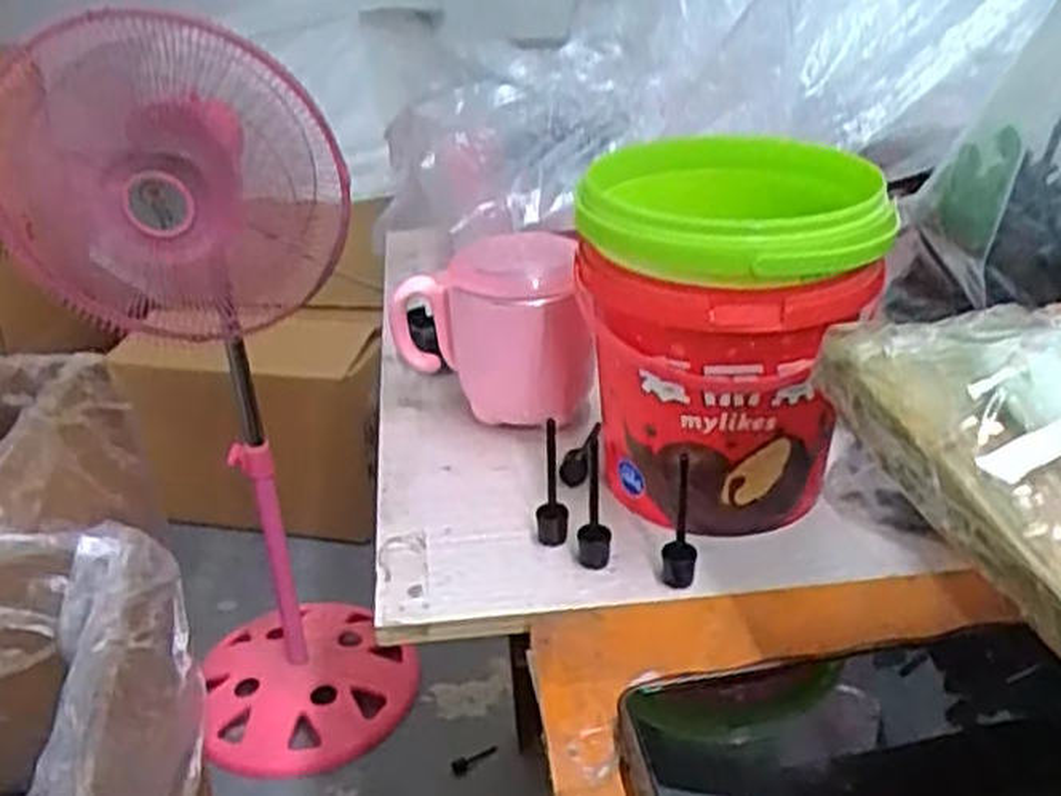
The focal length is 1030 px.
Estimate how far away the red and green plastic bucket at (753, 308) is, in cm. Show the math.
Edge pixels: (737, 136), (737, 536)
Physical span ≈ 18.6 cm
Apparent span = 536 - 136 = 400 px
Distance from the camera = focal length × physical span / apparent span = 1030 × 18.6 / 400 = 47.9 cm
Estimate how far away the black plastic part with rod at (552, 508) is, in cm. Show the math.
Edge pixels: (552, 418), (551, 547)
Physical span ≈ 5.8 cm
Apparent span = √((552 - 551)² + (547 - 418)²) = 129 px
Distance from the camera = focal length × physical span / apparent span = 1030 × 5.8 / 129 = 46.3 cm
